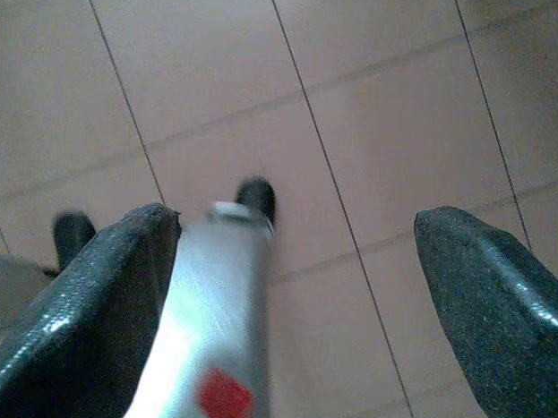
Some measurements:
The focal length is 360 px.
Any idea how far point (x=488, y=410) is from point (x=450, y=75), in centimetres?
62.9
What is the depth value of point (x=450, y=75), in centimetres?
59.2
Hey, which is nearer the camera, point (x=525, y=277) or point (x=50, y=196)?
point (x=525, y=277)
Estimate how far from the lens point (x=488, y=410) is. Report lengths in centimetres.
7.1
the depth at point (x=206, y=91), in centimetres?
60.1
